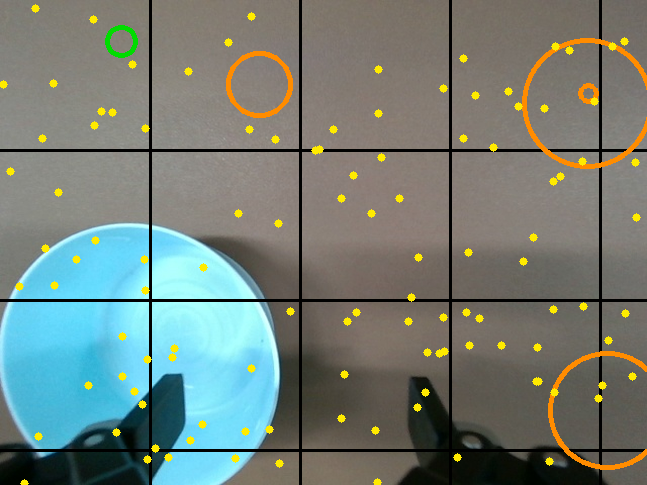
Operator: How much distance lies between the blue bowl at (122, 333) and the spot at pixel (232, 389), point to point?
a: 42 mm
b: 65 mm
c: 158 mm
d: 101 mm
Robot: b
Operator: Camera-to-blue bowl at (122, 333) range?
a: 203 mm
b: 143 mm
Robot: a
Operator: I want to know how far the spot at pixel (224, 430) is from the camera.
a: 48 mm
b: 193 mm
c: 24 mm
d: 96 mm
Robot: b
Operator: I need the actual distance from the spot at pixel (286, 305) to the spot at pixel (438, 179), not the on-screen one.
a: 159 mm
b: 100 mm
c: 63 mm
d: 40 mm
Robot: b
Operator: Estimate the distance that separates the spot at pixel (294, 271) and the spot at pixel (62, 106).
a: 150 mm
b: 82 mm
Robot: a
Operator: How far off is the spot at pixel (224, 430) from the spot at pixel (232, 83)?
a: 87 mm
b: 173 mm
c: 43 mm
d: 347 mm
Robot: b
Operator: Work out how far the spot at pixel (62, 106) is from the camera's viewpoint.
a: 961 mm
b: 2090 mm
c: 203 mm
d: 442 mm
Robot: c
